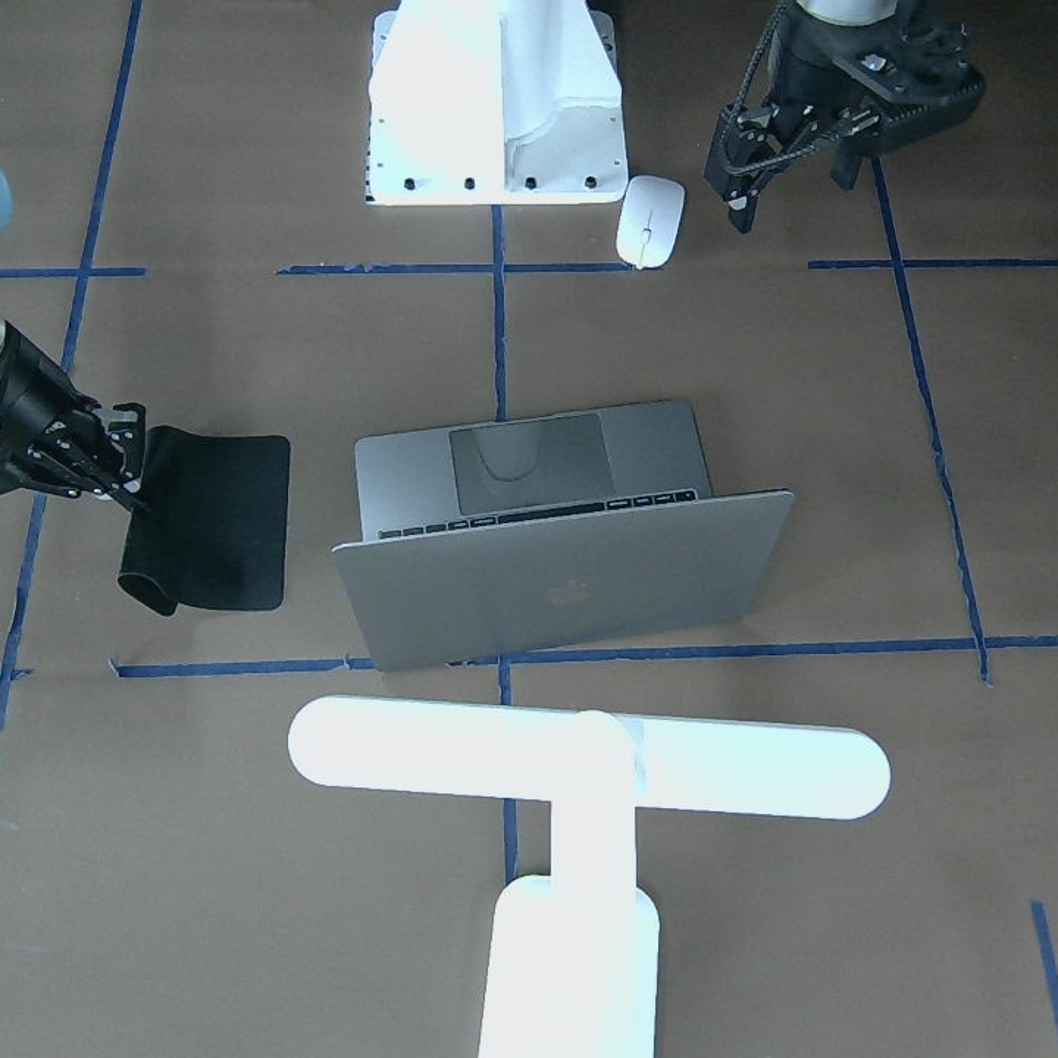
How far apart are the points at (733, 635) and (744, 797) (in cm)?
39.5
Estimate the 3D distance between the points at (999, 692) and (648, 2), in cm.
84.2
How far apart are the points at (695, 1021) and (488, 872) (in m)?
0.18
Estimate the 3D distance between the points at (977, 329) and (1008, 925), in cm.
55.1
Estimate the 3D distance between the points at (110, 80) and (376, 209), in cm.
33.4
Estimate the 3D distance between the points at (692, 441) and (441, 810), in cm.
38.9
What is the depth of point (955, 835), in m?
0.79
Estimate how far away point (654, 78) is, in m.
1.11
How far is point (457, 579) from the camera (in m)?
0.69
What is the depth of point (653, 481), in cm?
89.3
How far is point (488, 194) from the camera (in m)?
1.01
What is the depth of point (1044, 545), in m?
0.90
